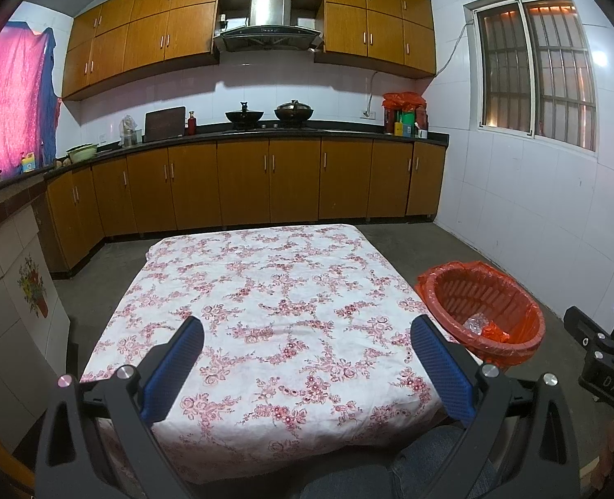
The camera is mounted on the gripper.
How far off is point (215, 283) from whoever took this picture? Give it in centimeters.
It's roughly 42 cm from the lens.
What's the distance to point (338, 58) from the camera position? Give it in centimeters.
About 174 cm from the camera.
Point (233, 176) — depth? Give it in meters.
It's about 1.71 m away.
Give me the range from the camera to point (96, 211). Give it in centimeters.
Roughly 149 cm.
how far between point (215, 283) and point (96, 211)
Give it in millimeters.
It's about 1921 mm.
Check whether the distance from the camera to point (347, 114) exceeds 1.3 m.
yes
